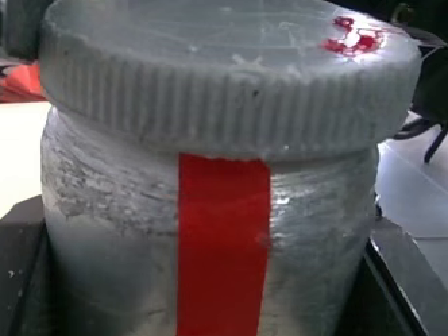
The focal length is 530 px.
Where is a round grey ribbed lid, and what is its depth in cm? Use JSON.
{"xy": [200, 70], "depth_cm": 5.5}
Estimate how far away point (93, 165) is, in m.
0.063
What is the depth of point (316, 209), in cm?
6.1
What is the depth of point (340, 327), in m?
0.077
